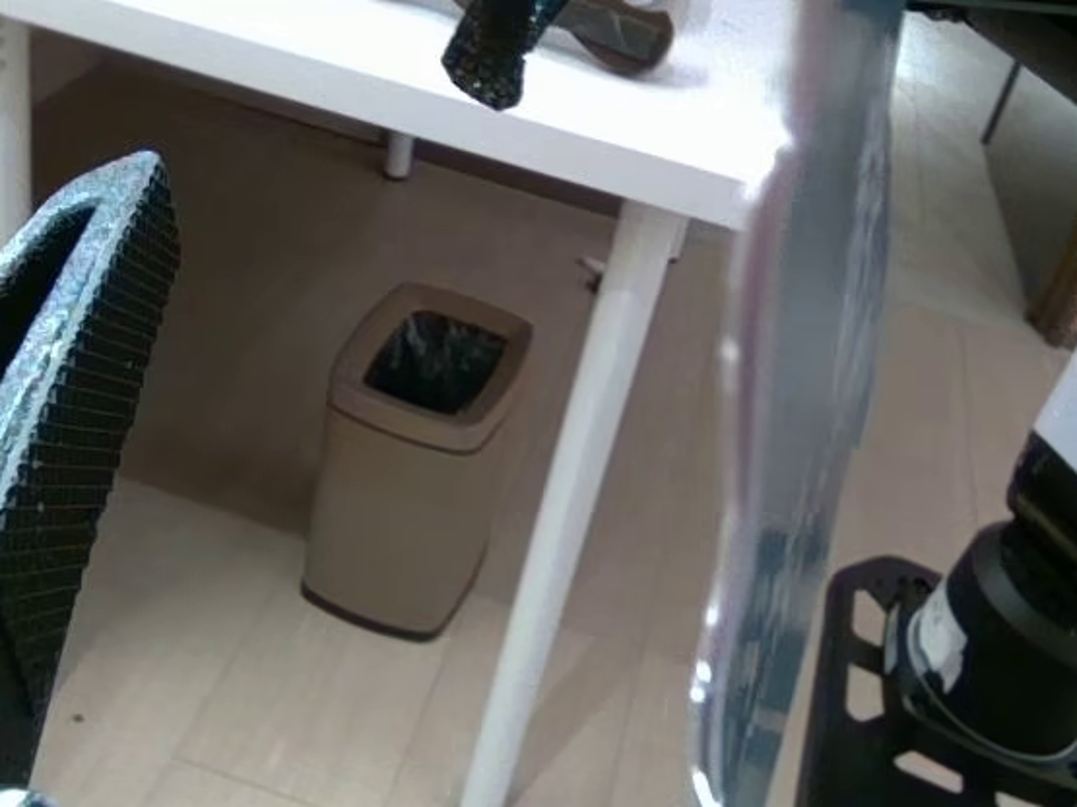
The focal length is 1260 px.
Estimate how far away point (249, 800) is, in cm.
111.1
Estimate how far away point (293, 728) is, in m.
1.178
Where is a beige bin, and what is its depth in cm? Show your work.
Position in the image: (427, 379)
Opposite edges: (386, 631), (443, 289)
Span in the image = √((443 − 386)² + (631 − 289)²) = 347 px
Physical span ≈ 35.5 cm
Depth = focal length × physical span ÷ span in the image = 1260 × 35.5 ÷ 347 = 128.9 cm
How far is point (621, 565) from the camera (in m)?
1.439
